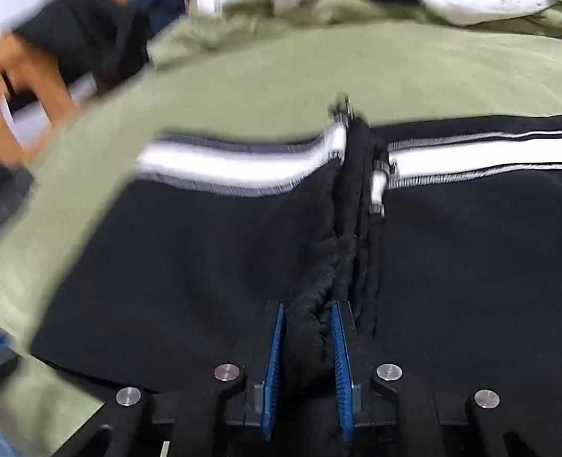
camera range to the surface at x=325, y=150: 211 millimetres
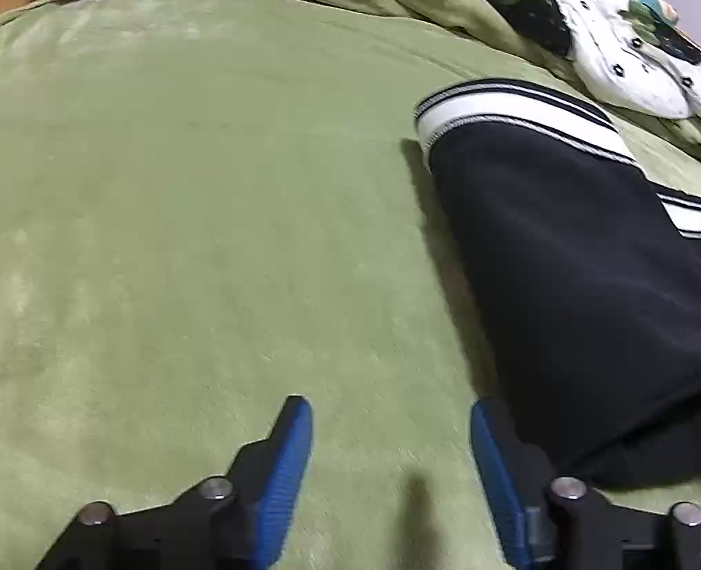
camera range to the surface at x=359, y=62: 426 millimetres
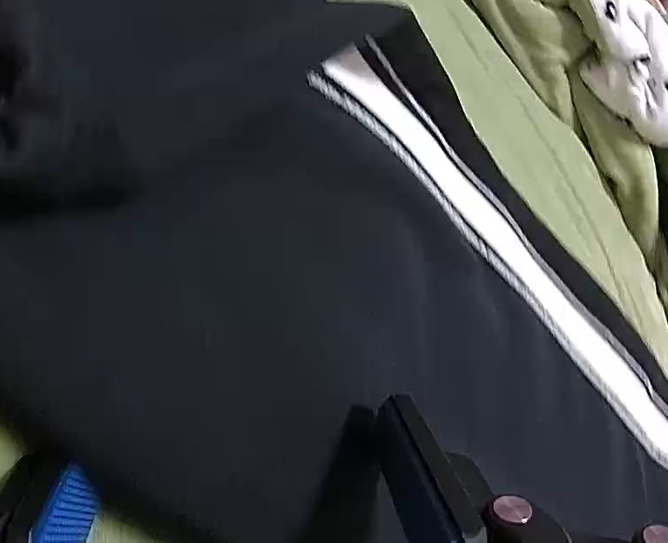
camera range to the surface at x=382, y=523: 130 millimetres
